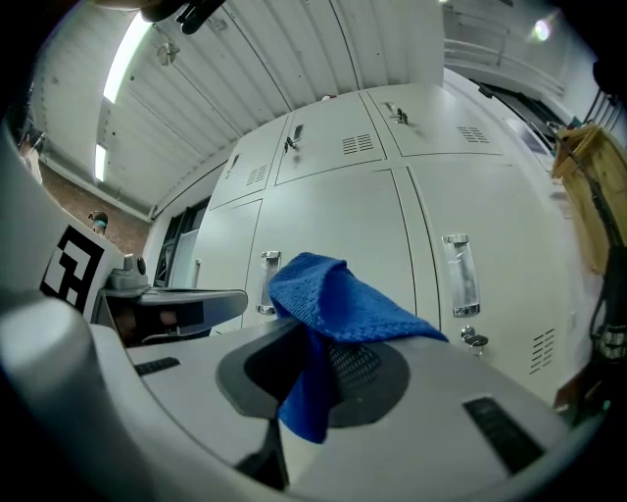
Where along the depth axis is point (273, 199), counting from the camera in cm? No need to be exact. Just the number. 33
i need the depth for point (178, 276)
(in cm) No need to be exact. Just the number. 194
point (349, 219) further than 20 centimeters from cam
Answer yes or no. Yes
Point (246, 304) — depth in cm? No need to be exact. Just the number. 15
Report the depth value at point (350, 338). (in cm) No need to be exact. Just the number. 7
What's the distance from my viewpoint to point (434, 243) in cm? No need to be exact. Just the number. 18
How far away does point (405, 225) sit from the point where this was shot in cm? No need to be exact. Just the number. 20
